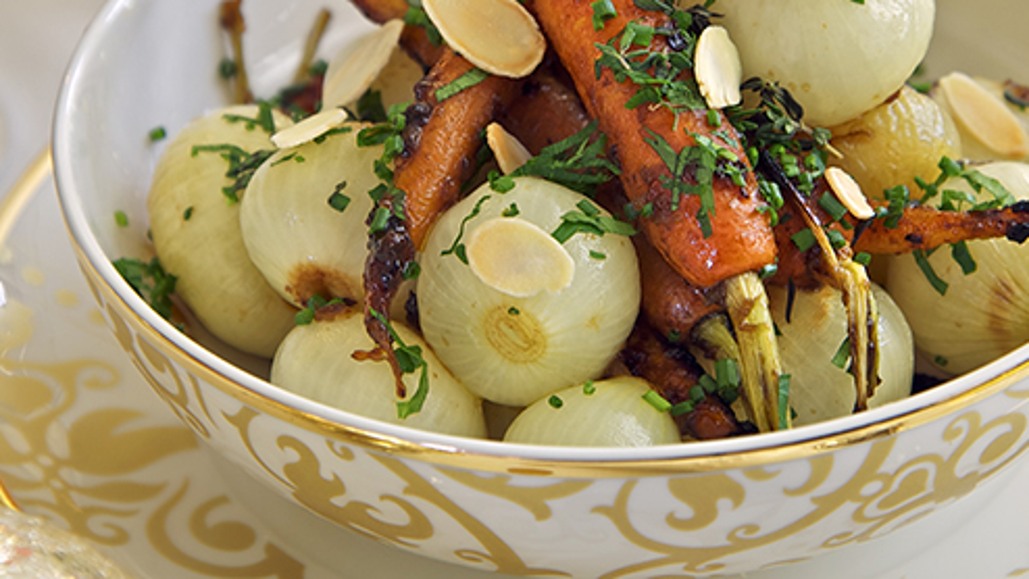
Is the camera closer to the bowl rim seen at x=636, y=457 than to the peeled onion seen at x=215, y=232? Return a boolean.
True
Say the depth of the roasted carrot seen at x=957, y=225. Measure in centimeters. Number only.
27.6
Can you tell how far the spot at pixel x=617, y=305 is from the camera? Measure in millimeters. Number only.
268
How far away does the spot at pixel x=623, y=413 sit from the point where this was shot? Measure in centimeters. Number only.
26.4
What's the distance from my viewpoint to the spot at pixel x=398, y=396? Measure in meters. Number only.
0.266
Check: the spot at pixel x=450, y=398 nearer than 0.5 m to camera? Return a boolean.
True
